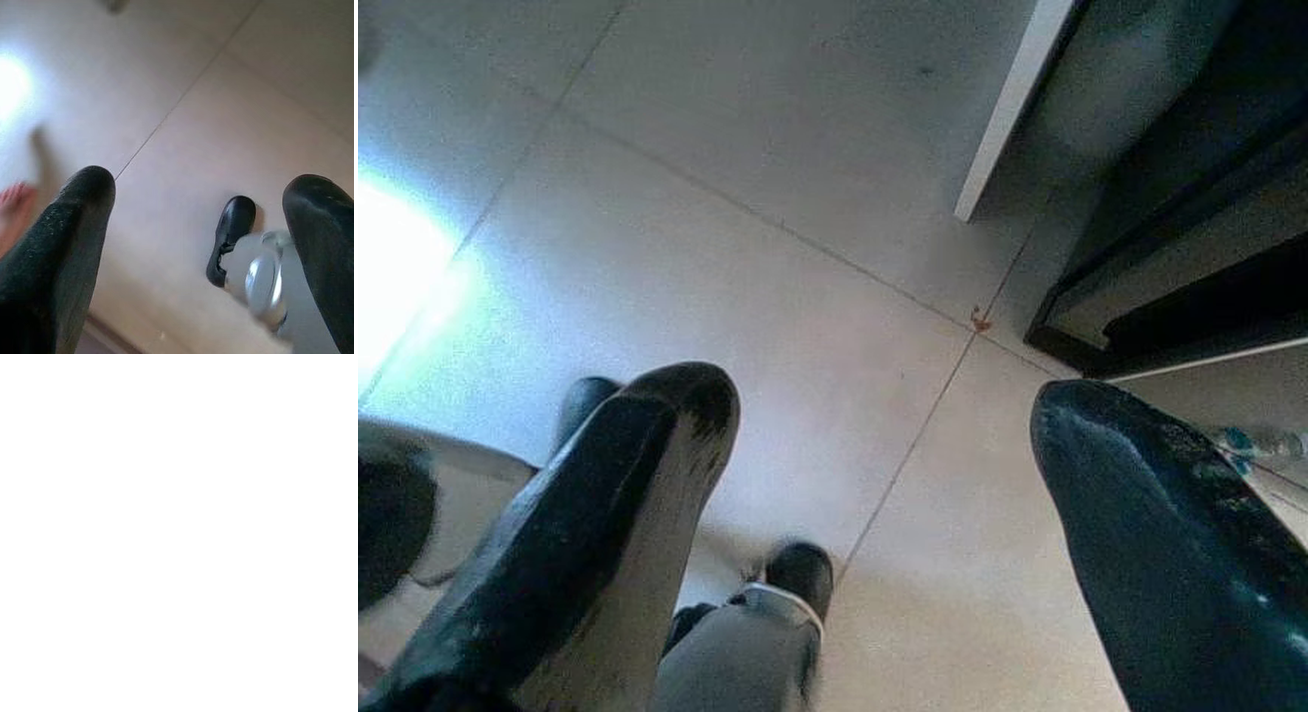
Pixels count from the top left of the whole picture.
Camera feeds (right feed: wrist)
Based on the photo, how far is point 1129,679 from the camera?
7.4cm

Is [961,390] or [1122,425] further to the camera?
[961,390]

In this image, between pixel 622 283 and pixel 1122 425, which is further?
pixel 622 283

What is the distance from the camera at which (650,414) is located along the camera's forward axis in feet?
0.239

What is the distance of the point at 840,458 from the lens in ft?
2.056

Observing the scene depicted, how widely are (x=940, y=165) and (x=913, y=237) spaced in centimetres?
8.4

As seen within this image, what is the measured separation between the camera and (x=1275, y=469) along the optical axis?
0.594 m

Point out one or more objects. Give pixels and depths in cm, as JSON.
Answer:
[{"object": "fridge door", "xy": [1013, 104], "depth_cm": 43.8}]

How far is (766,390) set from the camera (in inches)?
24.88

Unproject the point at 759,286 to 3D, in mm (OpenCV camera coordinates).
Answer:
(-78, -66, 639)

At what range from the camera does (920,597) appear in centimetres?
61.2

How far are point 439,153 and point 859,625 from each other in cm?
67.9

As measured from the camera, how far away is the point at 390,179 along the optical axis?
2.167 ft

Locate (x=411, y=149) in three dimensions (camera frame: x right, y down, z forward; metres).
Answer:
(-0.466, -0.221, 0.662)

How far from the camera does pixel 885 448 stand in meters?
0.628

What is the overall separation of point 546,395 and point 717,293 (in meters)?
0.212

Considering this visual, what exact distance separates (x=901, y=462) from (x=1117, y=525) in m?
0.559
